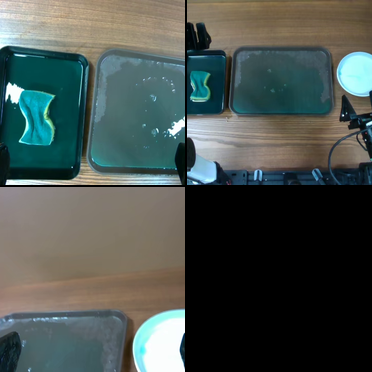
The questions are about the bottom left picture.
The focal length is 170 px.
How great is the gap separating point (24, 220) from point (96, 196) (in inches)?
11.12

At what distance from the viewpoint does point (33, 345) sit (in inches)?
15.69

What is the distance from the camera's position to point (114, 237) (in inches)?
22.16

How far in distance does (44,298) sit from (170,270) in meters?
0.451

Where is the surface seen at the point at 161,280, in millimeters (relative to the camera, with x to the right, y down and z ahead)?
(214, 4, 508)

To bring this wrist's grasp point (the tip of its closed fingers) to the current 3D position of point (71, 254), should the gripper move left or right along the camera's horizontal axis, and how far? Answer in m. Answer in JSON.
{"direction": "left", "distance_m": 0.084}

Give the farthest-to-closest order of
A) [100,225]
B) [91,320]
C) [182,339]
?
[100,225] > [91,320] > [182,339]

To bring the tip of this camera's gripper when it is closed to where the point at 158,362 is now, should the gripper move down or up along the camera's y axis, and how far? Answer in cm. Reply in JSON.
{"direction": "down", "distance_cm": 10.4}

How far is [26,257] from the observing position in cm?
69.3

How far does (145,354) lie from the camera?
0.292 m

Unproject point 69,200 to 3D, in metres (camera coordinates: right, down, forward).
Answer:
(-0.075, -0.255, 0.540)

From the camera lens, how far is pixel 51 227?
23.74 inches

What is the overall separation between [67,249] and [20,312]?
0.269m

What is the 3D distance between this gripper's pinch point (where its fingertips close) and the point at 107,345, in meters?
0.264

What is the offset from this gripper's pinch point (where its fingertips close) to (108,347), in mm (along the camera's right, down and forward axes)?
(27, 102, 238)

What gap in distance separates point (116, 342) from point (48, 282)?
0.468 meters

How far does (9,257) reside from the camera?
2.350 feet

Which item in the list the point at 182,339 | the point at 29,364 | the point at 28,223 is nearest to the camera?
the point at 182,339

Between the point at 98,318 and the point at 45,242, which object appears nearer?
the point at 98,318

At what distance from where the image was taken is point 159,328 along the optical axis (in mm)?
326

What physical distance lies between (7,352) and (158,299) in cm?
40.9

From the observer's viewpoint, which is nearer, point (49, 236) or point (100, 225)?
point (100, 225)

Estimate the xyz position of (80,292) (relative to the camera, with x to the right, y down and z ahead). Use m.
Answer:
(-0.040, 0.043, 0.578)

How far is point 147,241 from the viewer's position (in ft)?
1.782

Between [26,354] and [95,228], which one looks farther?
[95,228]

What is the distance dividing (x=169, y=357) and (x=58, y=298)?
15.52 inches

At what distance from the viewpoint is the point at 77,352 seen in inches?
13.50
